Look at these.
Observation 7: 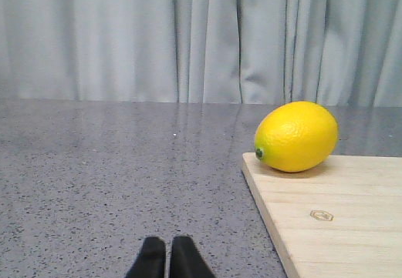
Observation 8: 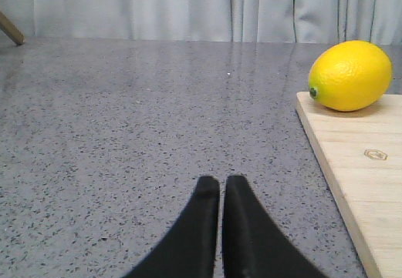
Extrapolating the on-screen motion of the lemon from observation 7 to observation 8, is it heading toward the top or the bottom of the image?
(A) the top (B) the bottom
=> (A) the top
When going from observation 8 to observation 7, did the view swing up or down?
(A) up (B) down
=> (A) up
